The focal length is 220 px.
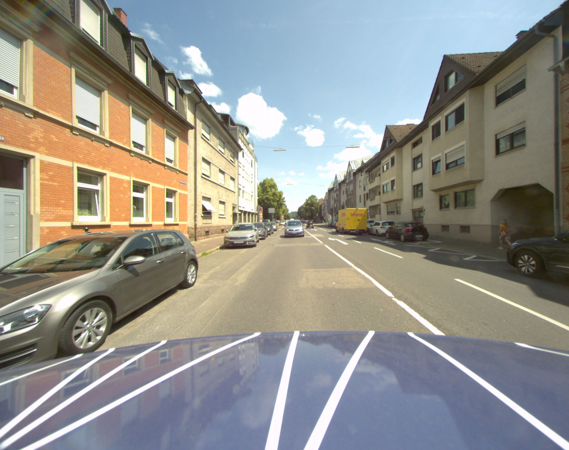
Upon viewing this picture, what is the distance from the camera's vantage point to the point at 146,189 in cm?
1126

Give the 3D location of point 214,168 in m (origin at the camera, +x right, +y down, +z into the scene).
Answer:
(-6.03, -4.87, 19.57)

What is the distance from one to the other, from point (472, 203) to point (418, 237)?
13.6 ft

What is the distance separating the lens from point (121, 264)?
4.48 meters

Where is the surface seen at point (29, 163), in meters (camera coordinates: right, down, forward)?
(-7.13, -1.72, 6.63)

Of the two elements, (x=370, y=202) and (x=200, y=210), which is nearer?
(x=200, y=210)

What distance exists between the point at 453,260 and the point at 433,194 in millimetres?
9368

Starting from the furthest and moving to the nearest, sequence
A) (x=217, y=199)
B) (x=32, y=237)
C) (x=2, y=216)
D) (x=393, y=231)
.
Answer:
(x=217, y=199) → (x=393, y=231) → (x=32, y=237) → (x=2, y=216)

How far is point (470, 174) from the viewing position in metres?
12.9

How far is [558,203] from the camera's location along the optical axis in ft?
28.4

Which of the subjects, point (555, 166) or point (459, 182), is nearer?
point (555, 166)

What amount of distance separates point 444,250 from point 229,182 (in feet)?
65.0

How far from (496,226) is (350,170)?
35496mm

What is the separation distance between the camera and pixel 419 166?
2053 cm

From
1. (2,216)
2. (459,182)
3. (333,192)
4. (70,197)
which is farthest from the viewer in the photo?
(333,192)

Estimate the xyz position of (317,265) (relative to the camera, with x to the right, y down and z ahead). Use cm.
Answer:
(134, 157, 866)

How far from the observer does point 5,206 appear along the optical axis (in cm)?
629

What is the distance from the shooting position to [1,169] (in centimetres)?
676

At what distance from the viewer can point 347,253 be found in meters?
11.4

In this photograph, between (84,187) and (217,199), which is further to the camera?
(217,199)

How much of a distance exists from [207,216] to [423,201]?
1904 centimetres

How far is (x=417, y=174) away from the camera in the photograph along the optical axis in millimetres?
20699

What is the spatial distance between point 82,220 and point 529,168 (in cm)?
1929
